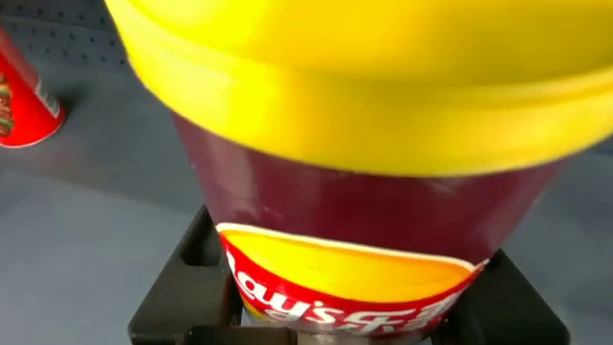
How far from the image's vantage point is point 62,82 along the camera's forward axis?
15.70 inches

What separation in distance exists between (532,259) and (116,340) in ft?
0.983

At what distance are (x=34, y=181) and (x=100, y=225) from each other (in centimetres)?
8.9

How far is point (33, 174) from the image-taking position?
31.9 cm

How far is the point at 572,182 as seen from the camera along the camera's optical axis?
320 millimetres

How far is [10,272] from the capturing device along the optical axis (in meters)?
0.260

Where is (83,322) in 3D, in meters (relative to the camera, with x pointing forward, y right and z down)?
(0.238, -0.150, 0.101)

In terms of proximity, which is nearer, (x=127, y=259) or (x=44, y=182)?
(x=127, y=259)

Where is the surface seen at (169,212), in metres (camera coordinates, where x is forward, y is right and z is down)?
(0.294, -0.113, 0.033)

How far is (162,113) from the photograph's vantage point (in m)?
0.371

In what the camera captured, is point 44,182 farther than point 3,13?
No

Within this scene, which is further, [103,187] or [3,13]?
[3,13]

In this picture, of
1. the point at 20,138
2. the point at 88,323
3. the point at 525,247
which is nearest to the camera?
the point at 88,323

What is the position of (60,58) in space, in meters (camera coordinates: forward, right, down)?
(0.414, -0.287, -0.133)

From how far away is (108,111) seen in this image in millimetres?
372

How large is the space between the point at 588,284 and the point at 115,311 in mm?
335

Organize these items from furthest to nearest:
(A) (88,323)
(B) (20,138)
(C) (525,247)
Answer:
(B) (20,138)
(C) (525,247)
(A) (88,323)

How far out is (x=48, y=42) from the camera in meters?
0.399

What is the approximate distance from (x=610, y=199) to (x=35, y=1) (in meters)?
0.569

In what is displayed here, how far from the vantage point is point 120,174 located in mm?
319

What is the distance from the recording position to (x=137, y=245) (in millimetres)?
275

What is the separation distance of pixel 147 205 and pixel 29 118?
0.144 meters

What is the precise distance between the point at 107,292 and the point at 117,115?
0.192 metres
